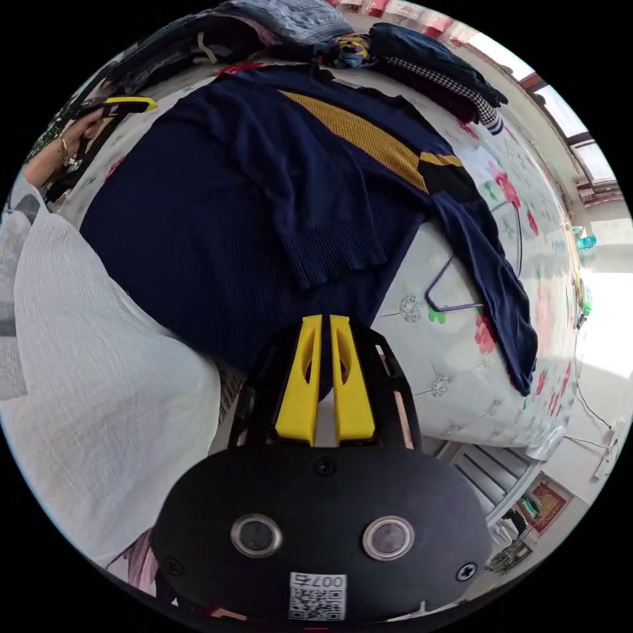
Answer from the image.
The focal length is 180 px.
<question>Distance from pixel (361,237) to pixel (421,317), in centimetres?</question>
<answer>~13.3 cm.</answer>
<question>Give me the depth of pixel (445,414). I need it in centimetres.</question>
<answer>~24.6 cm.</answer>
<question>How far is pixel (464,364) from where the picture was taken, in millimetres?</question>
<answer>~244 mm.</answer>
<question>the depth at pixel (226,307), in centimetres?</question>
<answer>~19.9 cm.</answer>
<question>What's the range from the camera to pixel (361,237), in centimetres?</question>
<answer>~20.3 cm.</answer>
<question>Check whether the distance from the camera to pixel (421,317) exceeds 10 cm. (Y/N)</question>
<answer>Y.</answer>
